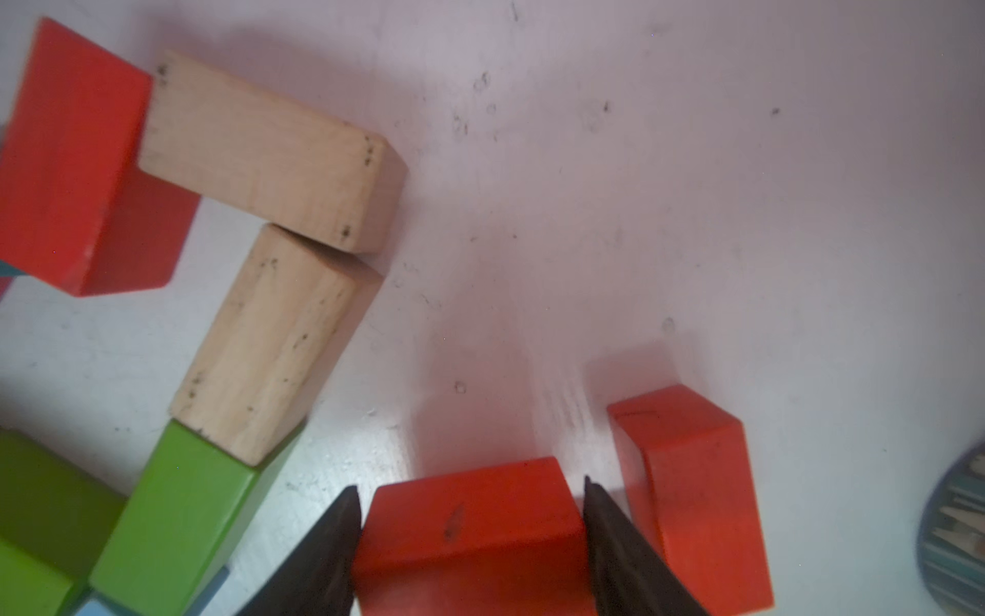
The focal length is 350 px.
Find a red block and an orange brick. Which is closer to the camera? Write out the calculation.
Red block: at (682, 452), depth ≈ 10.4 cm
Orange brick: at (473, 542), depth ≈ 7.8 cm
Compare the depths: 7.8 < 10.4
Closer: orange brick
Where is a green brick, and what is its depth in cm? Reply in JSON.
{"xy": [200, 493], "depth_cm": 10.7}
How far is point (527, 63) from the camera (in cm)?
11.1
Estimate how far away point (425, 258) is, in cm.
11.9
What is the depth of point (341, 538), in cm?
7.3
